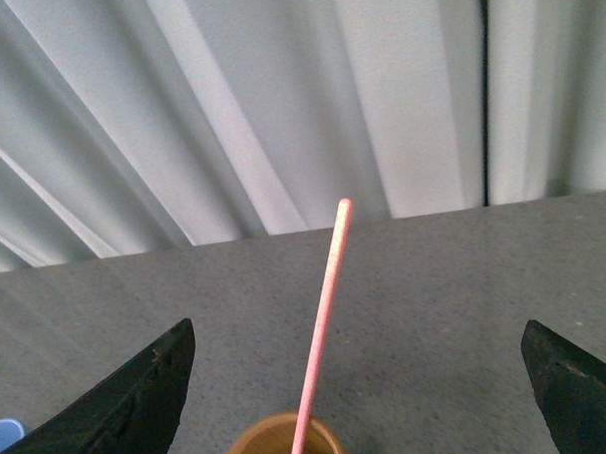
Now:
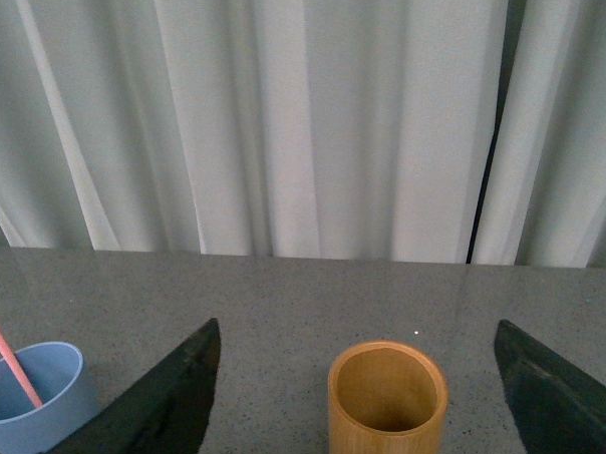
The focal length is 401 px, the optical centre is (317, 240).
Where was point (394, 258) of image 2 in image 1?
[393, 215]
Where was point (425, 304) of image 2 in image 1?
[422, 276]
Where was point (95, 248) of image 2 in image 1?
[100, 257]
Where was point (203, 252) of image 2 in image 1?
[193, 244]
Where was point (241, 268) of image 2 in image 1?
[227, 257]
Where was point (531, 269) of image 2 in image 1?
[565, 201]
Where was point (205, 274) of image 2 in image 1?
[192, 271]
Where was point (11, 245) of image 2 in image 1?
[33, 266]
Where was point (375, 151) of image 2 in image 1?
[332, 100]
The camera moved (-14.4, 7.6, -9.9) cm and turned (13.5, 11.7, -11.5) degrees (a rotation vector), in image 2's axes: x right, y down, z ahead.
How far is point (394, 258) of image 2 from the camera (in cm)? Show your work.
Same point in image 1: (393, 215)
Lens distortion: small
Corrected for the turn = (393, 215) rotated by (-13.5, -11.7, 11.5) degrees = (305, 317)
Shift in x = 305 - 394 = -89 px
Pixels from centre = 305 - 317 = -12 px
Depth = (focal length * move right - pixels from centre * move ahead) / shift = (401 * (-14.4) - (-12) * (-9.9)) / (-89) = (-5774.4 - 118.8) / (-89) = -5893.2 / (-89) = 66.2 cm
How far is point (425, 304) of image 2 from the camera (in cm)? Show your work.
Same point in image 1: (422, 276)
Lens distortion: small
Corrected for the turn = (422, 276) rotated by (-13.5, -11.7, 11.5) degrees = (322, 385)
Shift in x = 322 - 425 = -103 px
Pixels from centre = 322 - 317 = 5 px
Depth = (focal length * move right - pixels from centre * move ahead) / shift = (401 * (-14.4) - 5 * (-9.9)) / (-103) = (-5774.4 - (-49.5)) / (-103) = -5724.9 / (-103) = 55.6 cm
